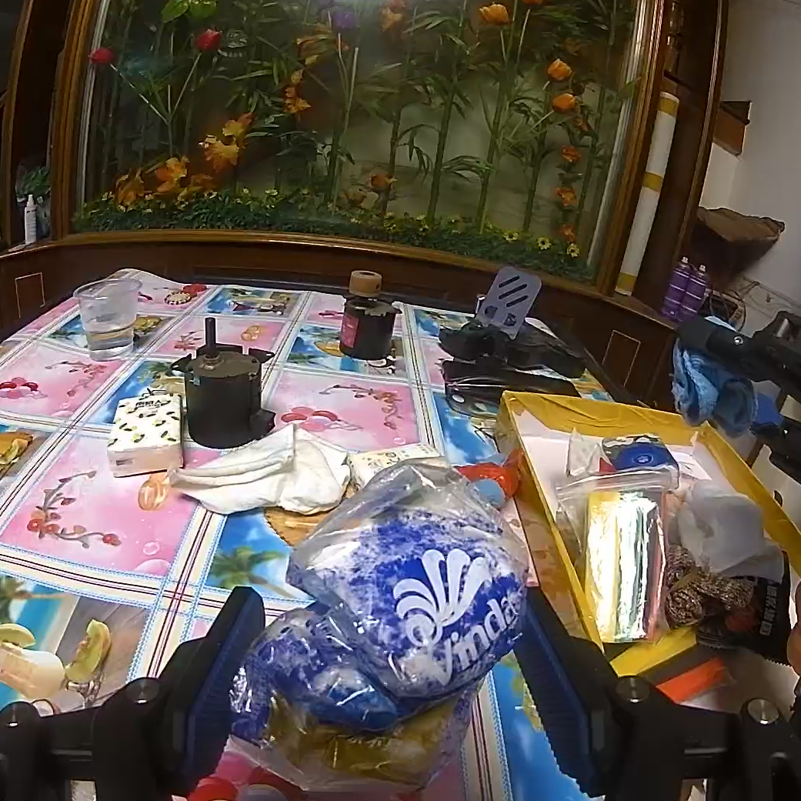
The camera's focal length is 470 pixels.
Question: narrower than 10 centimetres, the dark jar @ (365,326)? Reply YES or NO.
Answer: YES

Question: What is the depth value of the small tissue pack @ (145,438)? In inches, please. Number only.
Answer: 11.5

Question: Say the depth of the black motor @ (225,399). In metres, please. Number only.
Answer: 0.318

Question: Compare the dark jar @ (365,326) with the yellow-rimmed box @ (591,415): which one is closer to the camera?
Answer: yellow-rimmed box

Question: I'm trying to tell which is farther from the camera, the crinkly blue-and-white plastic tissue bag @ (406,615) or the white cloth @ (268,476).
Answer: white cloth

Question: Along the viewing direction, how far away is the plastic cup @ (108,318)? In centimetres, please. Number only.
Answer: 41.2

